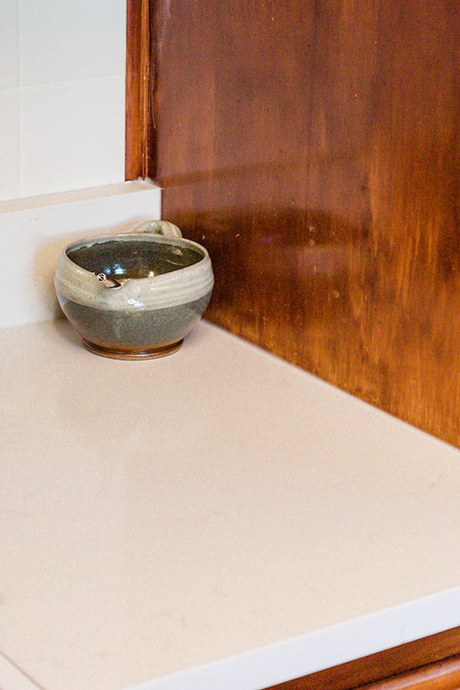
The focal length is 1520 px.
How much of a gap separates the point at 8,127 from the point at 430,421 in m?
0.55

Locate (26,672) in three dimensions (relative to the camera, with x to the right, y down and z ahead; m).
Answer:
(-0.14, 0.22, 1.02)

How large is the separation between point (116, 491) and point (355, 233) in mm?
340

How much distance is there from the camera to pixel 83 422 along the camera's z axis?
1.40m

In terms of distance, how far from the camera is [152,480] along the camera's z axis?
1300 millimetres

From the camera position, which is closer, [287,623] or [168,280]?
[287,623]

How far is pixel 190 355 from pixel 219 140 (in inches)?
8.9

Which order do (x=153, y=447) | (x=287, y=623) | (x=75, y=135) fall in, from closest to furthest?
(x=287, y=623) < (x=153, y=447) < (x=75, y=135)

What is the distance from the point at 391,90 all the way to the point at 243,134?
0.75 feet

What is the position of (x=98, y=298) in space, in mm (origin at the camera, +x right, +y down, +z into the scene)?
(-129, -46, 1492)

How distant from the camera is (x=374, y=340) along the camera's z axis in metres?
1.42

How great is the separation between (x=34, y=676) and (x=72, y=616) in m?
0.08

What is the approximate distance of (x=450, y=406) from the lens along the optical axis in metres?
1.35

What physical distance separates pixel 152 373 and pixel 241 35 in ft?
1.15

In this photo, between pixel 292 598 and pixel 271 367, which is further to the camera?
pixel 271 367

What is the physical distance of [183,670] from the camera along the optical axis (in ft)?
3.38

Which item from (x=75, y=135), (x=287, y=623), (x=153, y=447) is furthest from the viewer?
(x=75, y=135)

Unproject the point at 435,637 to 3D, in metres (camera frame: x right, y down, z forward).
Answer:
(0.16, 0.22, 1.18)

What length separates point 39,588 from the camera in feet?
3.69

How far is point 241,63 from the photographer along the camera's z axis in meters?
1.51

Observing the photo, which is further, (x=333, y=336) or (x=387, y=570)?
(x=333, y=336)

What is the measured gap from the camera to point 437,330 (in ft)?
4.41

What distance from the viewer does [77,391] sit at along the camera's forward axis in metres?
1.47
